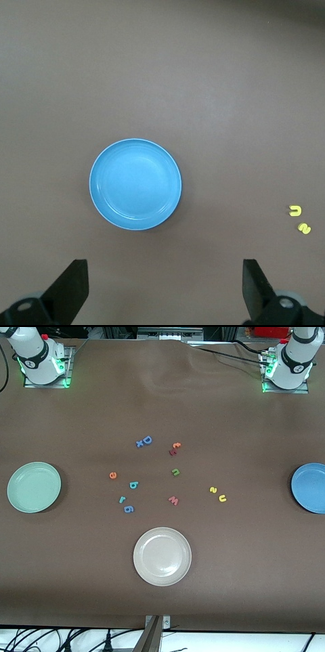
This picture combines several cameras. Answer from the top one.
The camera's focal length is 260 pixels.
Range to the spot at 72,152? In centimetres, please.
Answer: Looks like 59.9 centimetres.
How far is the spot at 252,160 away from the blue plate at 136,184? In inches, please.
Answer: roughly 10.2 inches
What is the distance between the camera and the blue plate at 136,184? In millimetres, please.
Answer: Approximately 585 millimetres.
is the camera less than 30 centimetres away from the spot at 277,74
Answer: No.
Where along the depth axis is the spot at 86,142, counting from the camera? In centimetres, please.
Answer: About 59.4 centimetres from the camera.
